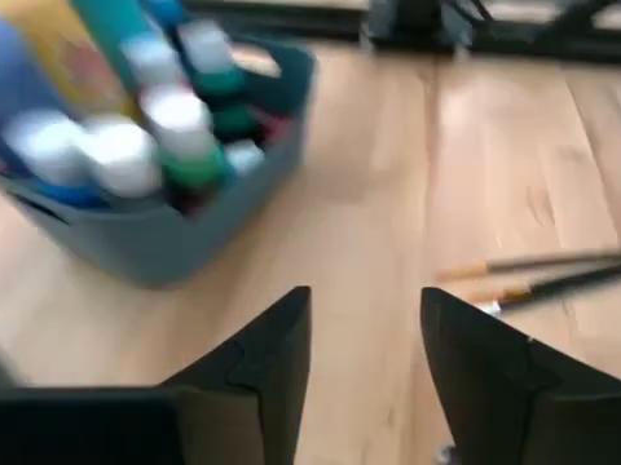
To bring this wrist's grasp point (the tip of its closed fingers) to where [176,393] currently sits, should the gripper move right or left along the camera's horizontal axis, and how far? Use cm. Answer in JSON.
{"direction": "left", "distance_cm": 2.7}

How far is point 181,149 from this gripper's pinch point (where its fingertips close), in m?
0.14

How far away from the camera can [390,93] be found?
41.8 centimetres

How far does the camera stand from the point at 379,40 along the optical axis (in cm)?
47.1

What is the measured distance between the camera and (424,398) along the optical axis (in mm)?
211

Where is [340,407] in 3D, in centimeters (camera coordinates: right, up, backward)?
(1.6, -8.9, -21.0)

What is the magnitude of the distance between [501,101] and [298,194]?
23.7 centimetres

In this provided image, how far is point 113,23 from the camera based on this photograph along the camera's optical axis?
258mm

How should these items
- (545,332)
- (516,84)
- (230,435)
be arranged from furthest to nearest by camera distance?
1. (516,84)
2. (545,332)
3. (230,435)

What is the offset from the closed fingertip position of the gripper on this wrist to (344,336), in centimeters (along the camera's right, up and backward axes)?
(0.4, -3.9, -12.8)

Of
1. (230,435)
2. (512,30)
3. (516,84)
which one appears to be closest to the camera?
(230,435)

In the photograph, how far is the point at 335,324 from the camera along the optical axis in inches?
9.51

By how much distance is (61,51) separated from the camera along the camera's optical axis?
23.5 centimetres

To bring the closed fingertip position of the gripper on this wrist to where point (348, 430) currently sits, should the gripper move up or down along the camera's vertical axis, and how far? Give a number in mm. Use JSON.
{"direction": "down", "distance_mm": 77}

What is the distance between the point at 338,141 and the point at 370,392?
221 mm

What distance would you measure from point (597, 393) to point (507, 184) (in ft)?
0.97

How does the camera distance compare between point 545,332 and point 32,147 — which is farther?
point 545,332

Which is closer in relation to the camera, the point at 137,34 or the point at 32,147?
the point at 32,147

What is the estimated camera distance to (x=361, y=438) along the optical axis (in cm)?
19.9

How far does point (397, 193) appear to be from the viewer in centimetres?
31.7

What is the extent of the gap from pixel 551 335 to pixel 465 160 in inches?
6.38

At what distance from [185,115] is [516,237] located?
0.23 m

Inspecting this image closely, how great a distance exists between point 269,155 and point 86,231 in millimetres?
122

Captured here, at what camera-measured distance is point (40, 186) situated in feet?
0.68

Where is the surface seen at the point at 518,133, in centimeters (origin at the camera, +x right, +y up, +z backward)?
(18.6, 8.9, -36.5)

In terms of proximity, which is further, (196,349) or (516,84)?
(516,84)

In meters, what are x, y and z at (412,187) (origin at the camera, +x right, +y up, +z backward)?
(0.079, 0.034, -0.321)
